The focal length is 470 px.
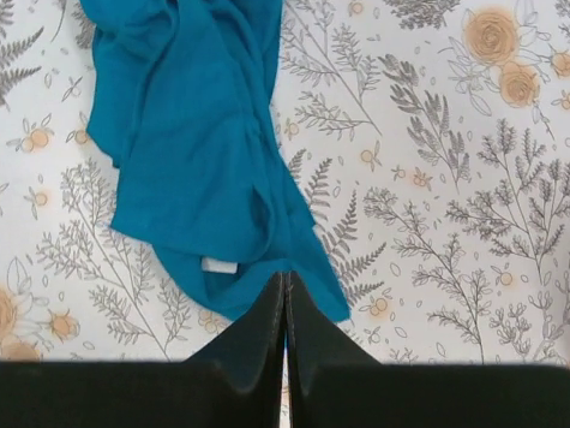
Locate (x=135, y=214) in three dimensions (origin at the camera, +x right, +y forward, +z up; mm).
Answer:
(-91, 287, 0)

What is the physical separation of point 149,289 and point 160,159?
0.341ft

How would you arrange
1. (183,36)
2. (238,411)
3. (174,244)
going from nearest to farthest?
1. (238,411)
2. (183,36)
3. (174,244)

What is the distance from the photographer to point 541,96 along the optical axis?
0.34m

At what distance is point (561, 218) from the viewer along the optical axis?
0.34 meters

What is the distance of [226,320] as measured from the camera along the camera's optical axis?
332mm

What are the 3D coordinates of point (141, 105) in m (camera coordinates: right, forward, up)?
(-0.083, 0.274, 0.063)

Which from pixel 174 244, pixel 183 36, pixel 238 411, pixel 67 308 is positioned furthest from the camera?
pixel 67 308

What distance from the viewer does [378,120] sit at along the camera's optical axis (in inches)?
13.32

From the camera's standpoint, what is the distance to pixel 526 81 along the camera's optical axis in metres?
0.34

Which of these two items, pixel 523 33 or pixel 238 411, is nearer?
pixel 238 411

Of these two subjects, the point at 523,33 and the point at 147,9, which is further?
the point at 523,33

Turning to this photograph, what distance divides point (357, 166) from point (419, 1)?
5.06 inches

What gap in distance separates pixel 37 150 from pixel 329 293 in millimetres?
227

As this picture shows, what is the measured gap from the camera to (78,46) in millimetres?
333

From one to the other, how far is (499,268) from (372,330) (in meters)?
0.10

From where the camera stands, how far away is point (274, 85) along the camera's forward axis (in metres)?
0.33

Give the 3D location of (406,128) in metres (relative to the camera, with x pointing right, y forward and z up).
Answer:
(0.087, 0.339, 0.062)

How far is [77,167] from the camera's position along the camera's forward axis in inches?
13.05

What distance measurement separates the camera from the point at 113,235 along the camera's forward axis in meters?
0.33

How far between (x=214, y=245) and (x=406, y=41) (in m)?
0.20

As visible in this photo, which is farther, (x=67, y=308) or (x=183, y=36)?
(x=67, y=308)

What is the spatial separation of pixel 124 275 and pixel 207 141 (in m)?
0.12
